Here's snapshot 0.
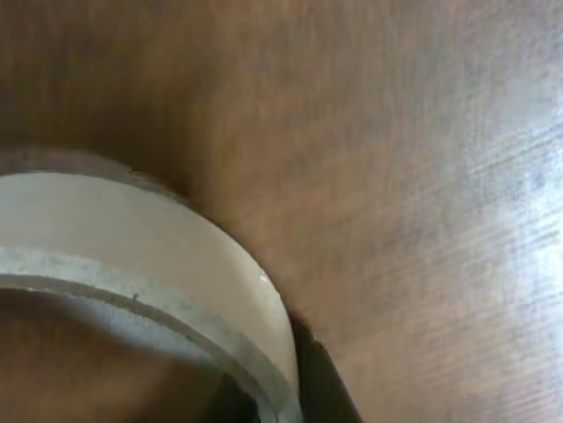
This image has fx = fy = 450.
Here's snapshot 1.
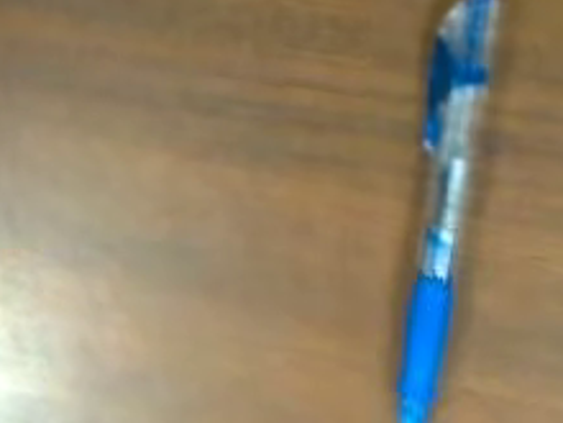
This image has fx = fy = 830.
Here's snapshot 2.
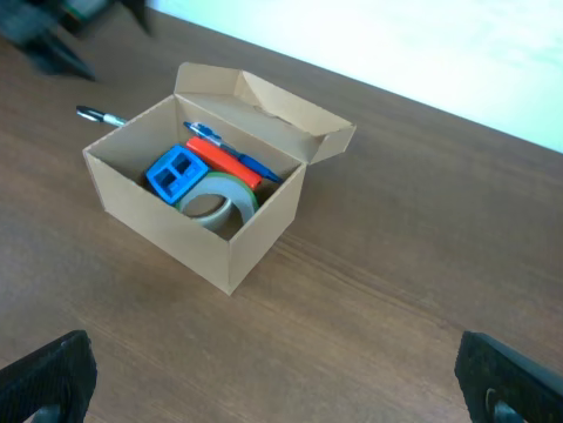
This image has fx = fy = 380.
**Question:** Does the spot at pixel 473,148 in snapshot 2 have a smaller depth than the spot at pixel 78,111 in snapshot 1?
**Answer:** Nope.

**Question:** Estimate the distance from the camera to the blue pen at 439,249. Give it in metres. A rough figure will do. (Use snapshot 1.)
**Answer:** 0.23 m.

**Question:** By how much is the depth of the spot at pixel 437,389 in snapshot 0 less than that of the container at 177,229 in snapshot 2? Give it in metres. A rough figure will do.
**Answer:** 0.27 m.

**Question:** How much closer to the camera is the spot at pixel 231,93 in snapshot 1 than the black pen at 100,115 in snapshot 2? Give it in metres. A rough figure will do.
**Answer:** 0.31 m.

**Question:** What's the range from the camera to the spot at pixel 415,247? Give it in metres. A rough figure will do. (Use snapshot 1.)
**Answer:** 0.24 m.

